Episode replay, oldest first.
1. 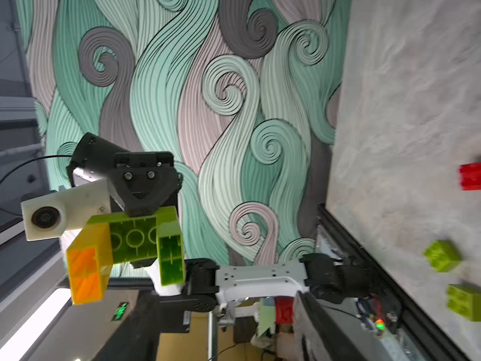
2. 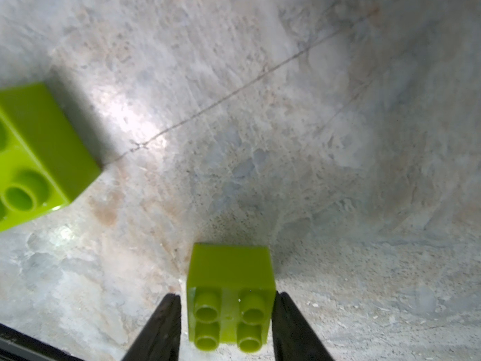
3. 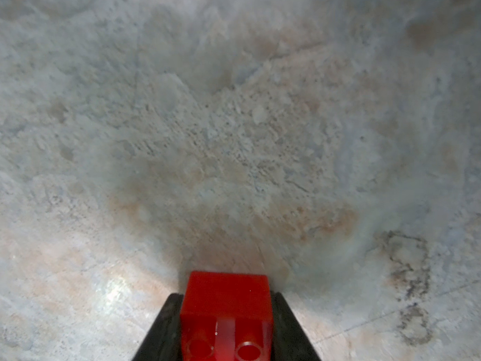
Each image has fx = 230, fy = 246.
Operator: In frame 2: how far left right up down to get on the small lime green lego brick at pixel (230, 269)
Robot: Right: 0.2 centimeters, up: 1.8 centimeters.
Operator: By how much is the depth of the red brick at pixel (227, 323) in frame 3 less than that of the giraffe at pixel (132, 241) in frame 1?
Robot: 8.9 centimeters.
